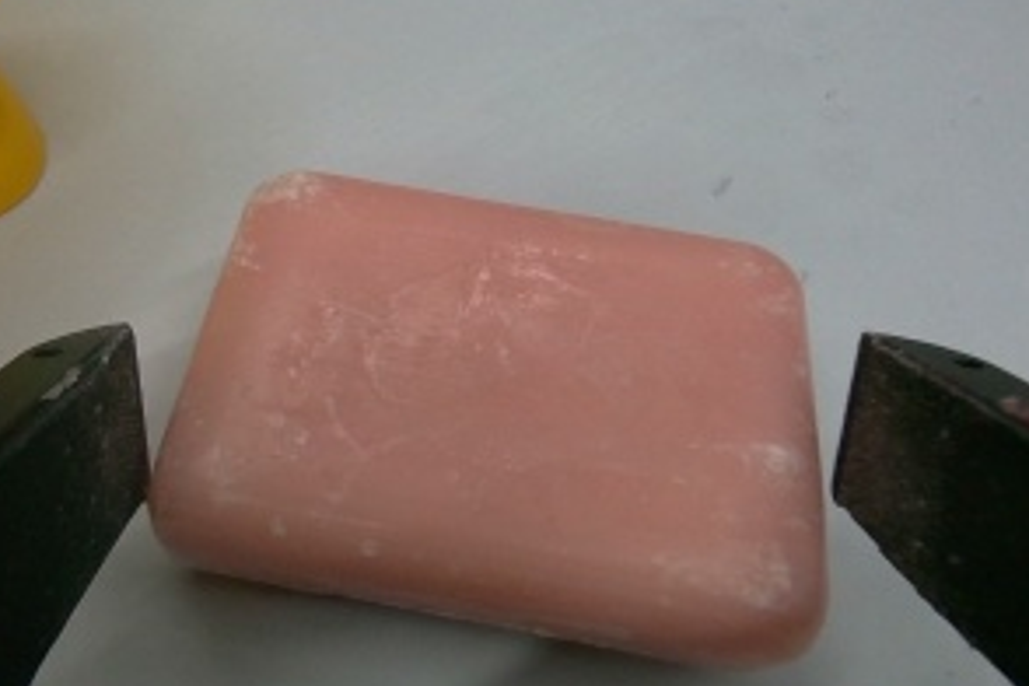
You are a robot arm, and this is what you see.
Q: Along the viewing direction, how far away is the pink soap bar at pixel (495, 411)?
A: roughly 9 cm
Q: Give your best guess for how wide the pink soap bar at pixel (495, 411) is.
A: roughly 7 cm
